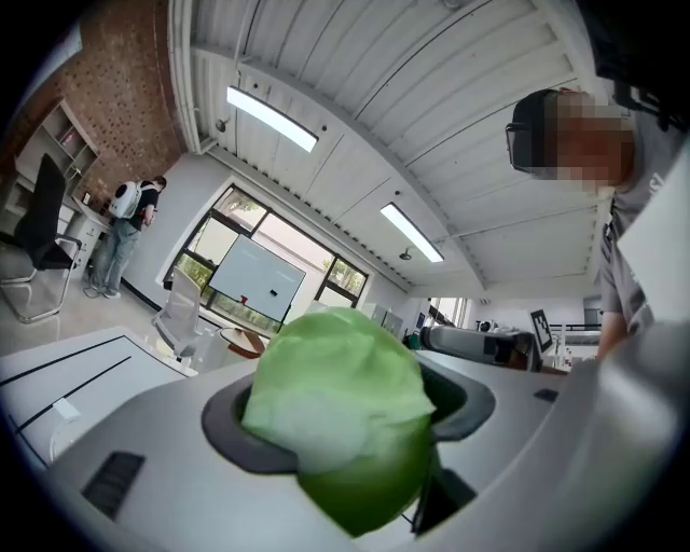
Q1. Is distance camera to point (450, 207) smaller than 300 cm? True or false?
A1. True

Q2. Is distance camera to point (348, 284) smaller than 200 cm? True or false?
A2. False

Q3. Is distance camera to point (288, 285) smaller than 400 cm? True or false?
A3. True

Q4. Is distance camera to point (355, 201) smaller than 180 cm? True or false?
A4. False

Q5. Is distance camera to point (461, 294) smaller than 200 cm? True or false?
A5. False

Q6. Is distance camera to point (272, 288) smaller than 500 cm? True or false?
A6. True

